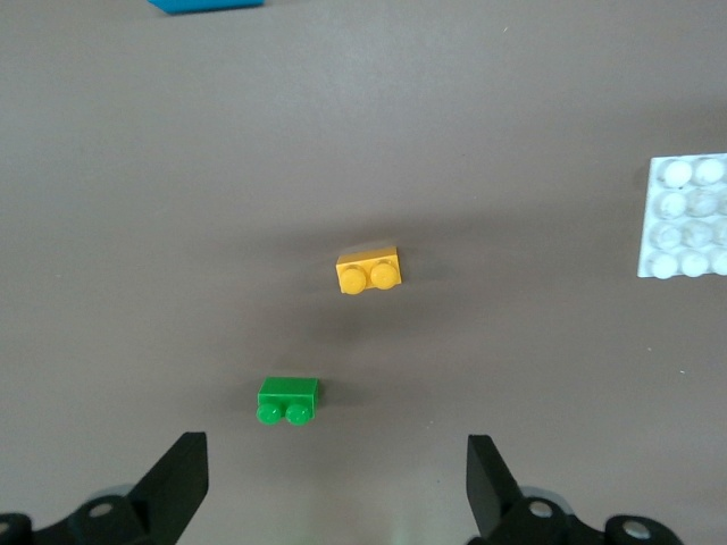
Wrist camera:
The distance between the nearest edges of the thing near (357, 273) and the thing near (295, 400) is 5.1 inches.
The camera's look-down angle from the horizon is 73 degrees.
